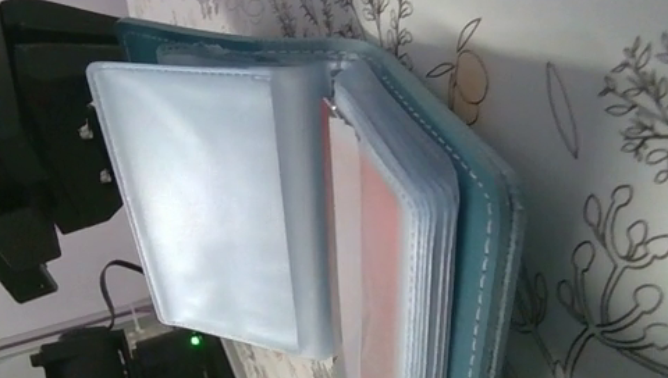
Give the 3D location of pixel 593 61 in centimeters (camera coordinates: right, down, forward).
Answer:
(3.4, -1.7, 8.2)

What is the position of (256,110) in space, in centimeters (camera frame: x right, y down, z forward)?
(-1.7, -1.7, 12.7)

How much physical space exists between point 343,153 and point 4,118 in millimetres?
98

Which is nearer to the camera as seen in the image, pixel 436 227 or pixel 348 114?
pixel 436 227

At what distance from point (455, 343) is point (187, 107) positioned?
7.7 centimetres

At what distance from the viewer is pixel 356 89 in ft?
0.387

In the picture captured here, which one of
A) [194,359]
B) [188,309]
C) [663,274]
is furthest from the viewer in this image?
[194,359]

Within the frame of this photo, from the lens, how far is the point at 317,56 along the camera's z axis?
0.137 metres

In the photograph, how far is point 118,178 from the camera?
5.84 inches

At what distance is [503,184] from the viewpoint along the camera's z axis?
0.087 meters

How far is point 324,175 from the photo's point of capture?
5.36 inches

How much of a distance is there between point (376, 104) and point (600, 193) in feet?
0.137

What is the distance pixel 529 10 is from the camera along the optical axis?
91 mm

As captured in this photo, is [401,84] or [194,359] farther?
[194,359]

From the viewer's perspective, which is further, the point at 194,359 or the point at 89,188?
the point at 194,359

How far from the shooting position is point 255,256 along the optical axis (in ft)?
0.487

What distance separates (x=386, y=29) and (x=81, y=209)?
0.407 ft

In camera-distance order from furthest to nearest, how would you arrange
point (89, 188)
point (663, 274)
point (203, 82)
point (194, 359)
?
point (194, 359) > point (89, 188) > point (203, 82) > point (663, 274)

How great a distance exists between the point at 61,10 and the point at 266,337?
0.126m

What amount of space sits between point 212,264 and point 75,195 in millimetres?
69

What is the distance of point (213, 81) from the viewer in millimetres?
127

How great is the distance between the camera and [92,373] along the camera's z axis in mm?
449

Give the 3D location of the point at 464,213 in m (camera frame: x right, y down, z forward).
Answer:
(0.019, 0.004, 0.090)
